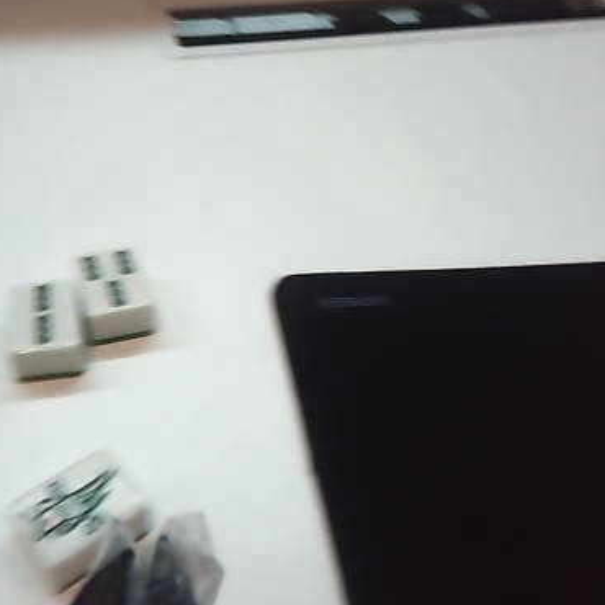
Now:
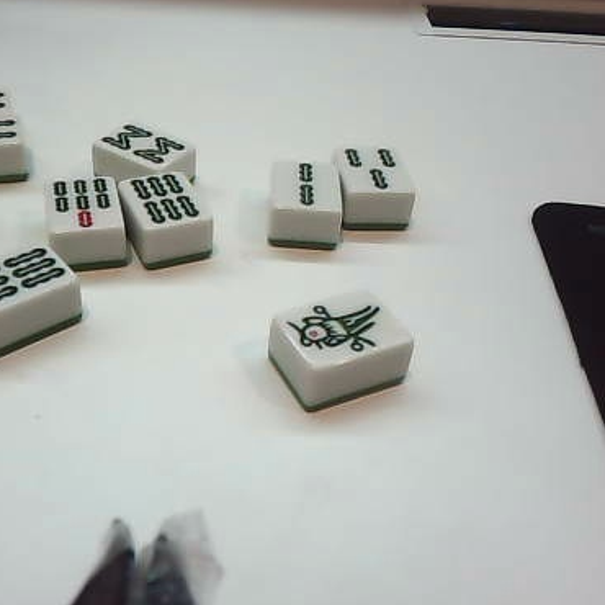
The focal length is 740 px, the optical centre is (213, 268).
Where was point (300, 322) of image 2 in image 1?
[33, 510]
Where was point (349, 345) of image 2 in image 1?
[82, 529]
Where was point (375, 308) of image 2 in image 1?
[111, 471]
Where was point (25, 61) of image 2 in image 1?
out of view
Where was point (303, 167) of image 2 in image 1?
[38, 291]
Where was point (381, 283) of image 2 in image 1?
[126, 415]
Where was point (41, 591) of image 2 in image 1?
out of view
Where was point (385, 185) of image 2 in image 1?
[122, 301]
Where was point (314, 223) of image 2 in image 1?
[53, 359]
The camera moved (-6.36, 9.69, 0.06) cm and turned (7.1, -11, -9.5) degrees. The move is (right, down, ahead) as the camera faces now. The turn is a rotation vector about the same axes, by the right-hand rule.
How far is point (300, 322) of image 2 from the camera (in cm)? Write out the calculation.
Same point in image 1: (33, 510)
Lens distortion: small
Corrected for the turn = (33, 510) rotated by (-7.1, 11, 9.5) degrees = (128, 584)
Parallax in y = 584 - 322 = 262 px
Pixels from centre = 584 - 268 = 316 px
Depth = (focal length · move down - pixels from centre · move ahead) / parallax = (740 · 9.69 - 316 · 0.06) / 262 = (7170.6 - 18.96) / 262 = 7151.64 / 262 = 27.3 cm
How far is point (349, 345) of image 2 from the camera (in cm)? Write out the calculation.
Same point in image 1: (82, 529)
Lens distortion: small
Corrected for the turn = (82, 529) rotated by (-7.1, 11, 9.5) degrees = (172, 616)
Parallax in y = 616 - 345 = 271 px
Pixels from centre = 616 - 268 = 348 px
Depth = (focal length · move down - pixels from centre · move ahead) / parallax = (740 · 9.69 - 348 · 0.06) / 271 = (7170.6 - 20.88) / 271 = 7149.72 / 271 = 26.4 cm
